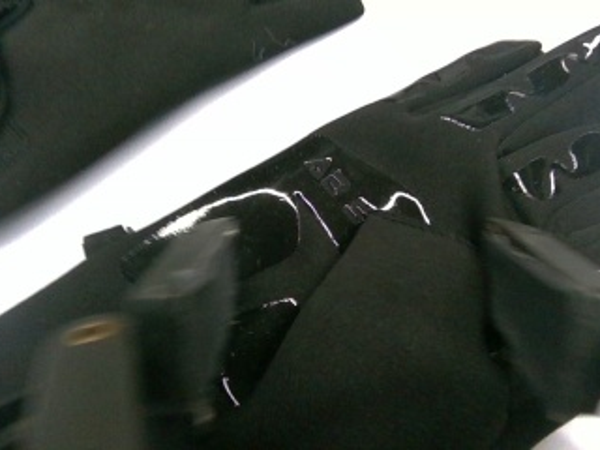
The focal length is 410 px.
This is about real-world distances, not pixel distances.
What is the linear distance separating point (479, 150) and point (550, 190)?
0.85 inches

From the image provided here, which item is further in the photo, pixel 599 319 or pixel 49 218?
pixel 49 218

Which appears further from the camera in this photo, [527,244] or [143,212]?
[143,212]

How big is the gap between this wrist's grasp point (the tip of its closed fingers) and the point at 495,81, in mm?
70

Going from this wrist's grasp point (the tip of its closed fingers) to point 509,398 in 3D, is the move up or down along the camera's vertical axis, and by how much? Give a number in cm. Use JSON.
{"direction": "down", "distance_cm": 3.0}

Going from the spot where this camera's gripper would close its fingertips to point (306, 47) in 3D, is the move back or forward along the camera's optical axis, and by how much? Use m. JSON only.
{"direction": "forward", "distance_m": 0.043}

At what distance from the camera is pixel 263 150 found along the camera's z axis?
138 millimetres

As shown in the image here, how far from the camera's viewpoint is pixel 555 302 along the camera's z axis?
2.55 inches

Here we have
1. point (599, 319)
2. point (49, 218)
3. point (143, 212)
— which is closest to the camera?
point (599, 319)

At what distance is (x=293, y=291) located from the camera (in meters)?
0.095

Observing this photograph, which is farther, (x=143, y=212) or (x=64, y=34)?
(x=143, y=212)

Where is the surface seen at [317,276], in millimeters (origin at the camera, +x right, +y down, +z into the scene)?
(4, 12, 97)

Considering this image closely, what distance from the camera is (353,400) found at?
0.277 ft

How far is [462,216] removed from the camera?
0.101 meters

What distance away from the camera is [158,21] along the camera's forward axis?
115 millimetres

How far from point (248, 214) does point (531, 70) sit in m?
0.099

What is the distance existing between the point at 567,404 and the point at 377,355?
0.116 ft

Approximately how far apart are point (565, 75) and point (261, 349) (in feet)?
0.397

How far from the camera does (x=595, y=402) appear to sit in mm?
62

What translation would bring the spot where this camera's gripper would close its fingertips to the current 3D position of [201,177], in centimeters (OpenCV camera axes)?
(-4.7, -2.2, 2.4)

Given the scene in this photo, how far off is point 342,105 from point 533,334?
99 millimetres

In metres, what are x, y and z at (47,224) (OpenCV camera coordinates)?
(-0.061, 0.000, 0.102)

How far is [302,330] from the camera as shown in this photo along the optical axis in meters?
0.091

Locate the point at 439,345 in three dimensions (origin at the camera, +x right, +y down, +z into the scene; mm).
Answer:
(31, 26, 87)

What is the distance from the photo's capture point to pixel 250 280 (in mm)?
97

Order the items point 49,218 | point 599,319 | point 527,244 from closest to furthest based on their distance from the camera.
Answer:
1. point 599,319
2. point 527,244
3. point 49,218
